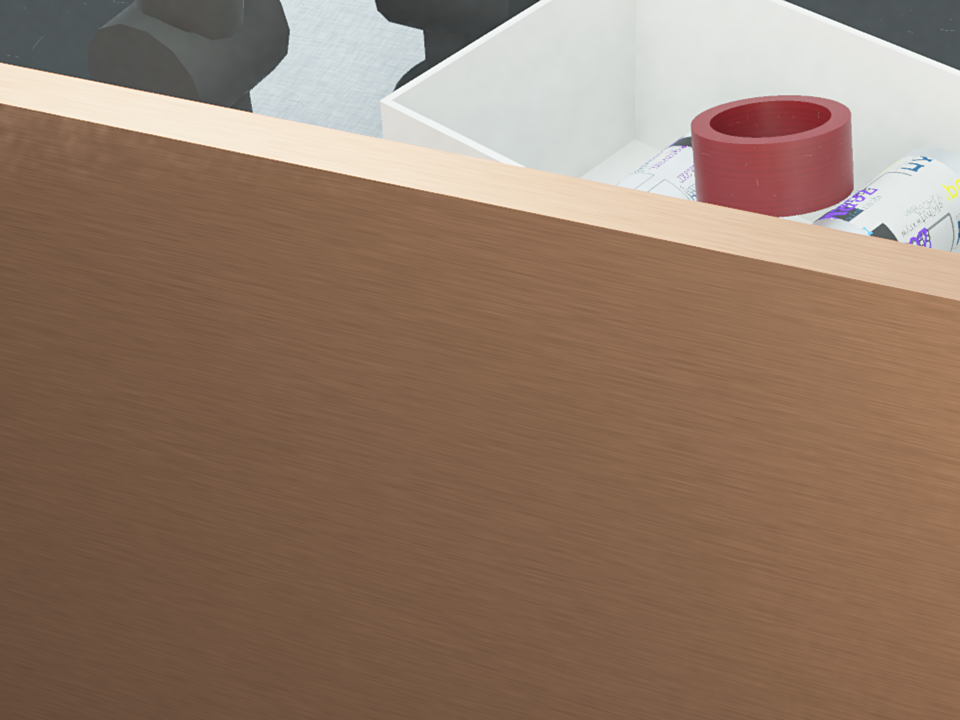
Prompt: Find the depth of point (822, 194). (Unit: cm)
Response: 116.6 centimetres.

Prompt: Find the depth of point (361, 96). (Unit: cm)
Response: 153.8 centimetres.

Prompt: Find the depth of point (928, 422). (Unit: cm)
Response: 54.4 centimetres.

